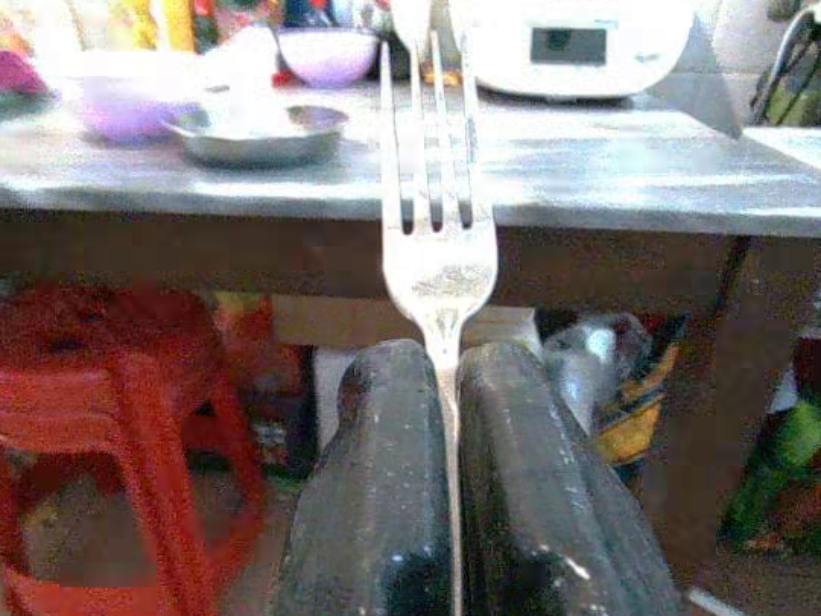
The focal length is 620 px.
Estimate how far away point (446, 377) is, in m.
0.104
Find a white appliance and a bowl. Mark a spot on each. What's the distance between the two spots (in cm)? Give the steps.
White appliance: pixel (552, 38), depth: about 75.2 cm
Bowl: pixel (326, 55), depth: about 84.1 cm
Gap in the image plane: about 28.4 cm
Depth gap = 84.1 - 75.2 = 8.9 cm
Straight-line distance = sqrt(gap in the image plane^2 + depth gap^2) = sqrt(28.4^2 + 8.9^2) = 29.8 cm
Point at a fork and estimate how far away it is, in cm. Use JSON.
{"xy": [441, 271], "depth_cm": 12.0}
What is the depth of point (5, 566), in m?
0.847
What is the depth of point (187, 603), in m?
0.860
